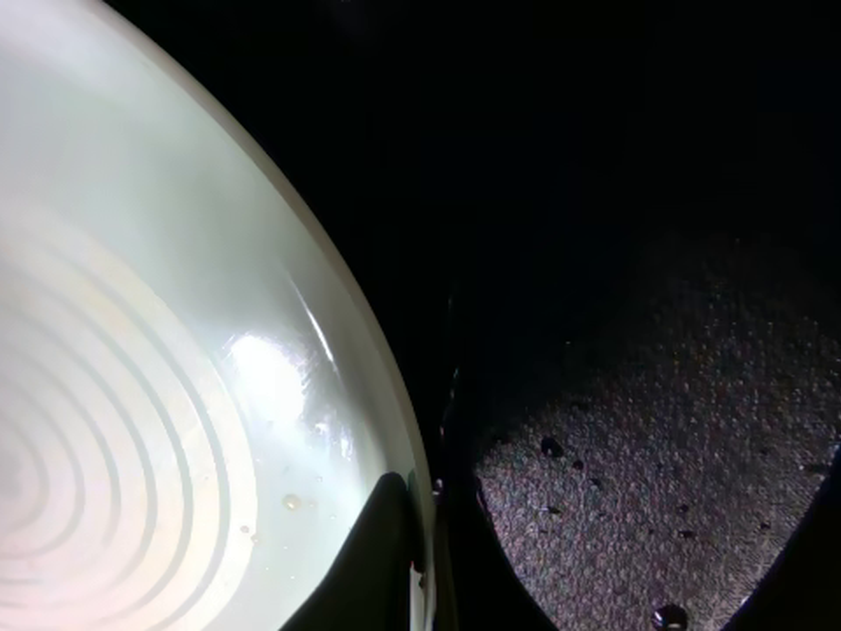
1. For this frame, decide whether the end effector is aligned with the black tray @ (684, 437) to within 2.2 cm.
nope
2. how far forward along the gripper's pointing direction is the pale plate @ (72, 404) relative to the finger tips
1.3 cm from the fingertips.
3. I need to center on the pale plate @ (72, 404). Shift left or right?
Looks like left.
